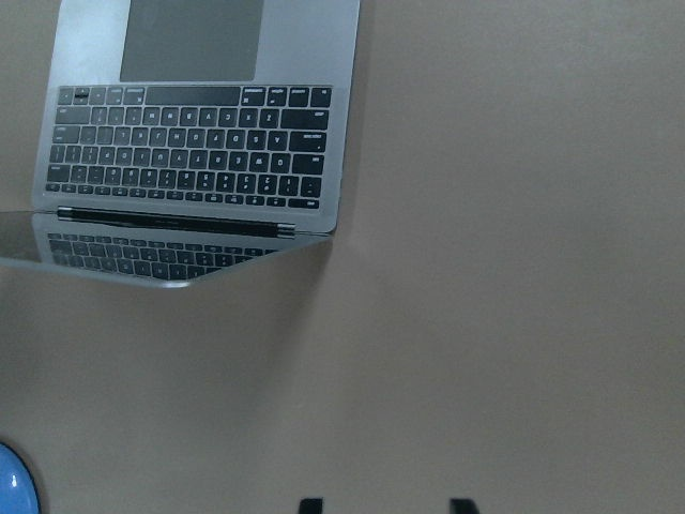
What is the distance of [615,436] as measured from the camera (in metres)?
0.335

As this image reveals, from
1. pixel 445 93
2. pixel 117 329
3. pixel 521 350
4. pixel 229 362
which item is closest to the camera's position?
pixel 521 350

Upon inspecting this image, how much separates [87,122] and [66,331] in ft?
0.640

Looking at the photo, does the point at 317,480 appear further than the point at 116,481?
No

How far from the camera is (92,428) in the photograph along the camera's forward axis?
0.443 m

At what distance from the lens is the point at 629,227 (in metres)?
0.343

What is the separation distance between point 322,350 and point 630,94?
0.293 m

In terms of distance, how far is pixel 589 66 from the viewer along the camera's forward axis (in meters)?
0.358

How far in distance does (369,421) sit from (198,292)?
17.9cm

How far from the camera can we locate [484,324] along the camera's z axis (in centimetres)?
36.3

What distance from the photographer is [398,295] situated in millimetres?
381

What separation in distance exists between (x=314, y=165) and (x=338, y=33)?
0.361 feet

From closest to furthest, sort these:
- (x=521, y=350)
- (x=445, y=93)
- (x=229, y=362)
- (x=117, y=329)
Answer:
(x=521, y=350), (x=445, y=93), (x=229, y=362), (x=117, y=329)

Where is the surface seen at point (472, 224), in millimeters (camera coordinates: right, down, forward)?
(96, -23, 370)

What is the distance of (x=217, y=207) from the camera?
418mm

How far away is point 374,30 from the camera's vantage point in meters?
0.403

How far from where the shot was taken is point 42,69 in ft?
1.610

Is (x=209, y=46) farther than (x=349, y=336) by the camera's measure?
Yes

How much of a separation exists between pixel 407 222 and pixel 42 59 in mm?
404

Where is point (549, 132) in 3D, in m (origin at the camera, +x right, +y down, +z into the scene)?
(0.150, -0.090, 0.361)

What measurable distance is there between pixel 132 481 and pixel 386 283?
0.924 ft

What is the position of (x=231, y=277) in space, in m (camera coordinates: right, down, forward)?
(-0.095, 0.019, 0.419)
